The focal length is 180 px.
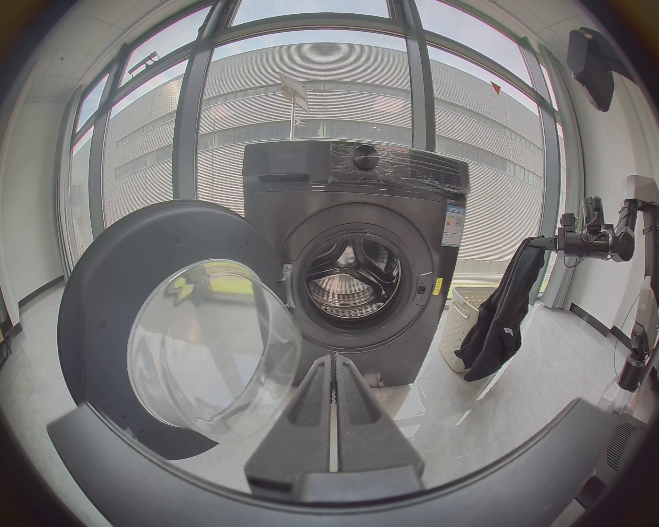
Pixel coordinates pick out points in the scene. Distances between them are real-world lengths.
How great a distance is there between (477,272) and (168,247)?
1642mm

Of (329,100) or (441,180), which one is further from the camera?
(329,100)

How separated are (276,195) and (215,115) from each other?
1113mm

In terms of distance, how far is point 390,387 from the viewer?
0.613 meters

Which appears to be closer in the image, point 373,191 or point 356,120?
point 373,191

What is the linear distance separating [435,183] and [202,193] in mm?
1268

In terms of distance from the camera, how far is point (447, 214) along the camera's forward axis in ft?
1.308

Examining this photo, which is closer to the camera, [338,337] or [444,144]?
[338,337]

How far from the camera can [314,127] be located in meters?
0.858

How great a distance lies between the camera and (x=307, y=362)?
55.4cm

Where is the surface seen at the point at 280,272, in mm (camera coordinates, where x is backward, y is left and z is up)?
(-408, 112, -21)

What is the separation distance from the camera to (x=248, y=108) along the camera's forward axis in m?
0.827

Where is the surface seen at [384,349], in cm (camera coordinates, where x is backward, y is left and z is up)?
(-53.4, -18.4, -28.2)

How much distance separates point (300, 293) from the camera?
481 millimetres

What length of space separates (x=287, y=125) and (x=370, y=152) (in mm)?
842

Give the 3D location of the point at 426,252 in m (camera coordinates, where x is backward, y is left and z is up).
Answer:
(-0.436, -0.258, 0.030)

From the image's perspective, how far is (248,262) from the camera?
0.305 meters

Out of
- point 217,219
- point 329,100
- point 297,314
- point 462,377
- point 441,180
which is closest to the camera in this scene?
point 217,219

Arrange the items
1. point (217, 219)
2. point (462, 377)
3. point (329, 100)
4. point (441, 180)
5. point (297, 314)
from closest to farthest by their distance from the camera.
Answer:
point (217, 219)
point (441, 180)
point (297, 314)
point (462, 377)
point (329, 100)

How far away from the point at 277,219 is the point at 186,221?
0.241 metres

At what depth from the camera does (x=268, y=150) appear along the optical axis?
1.178 feet

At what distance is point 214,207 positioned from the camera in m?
0.228

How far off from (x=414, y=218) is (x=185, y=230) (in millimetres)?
453
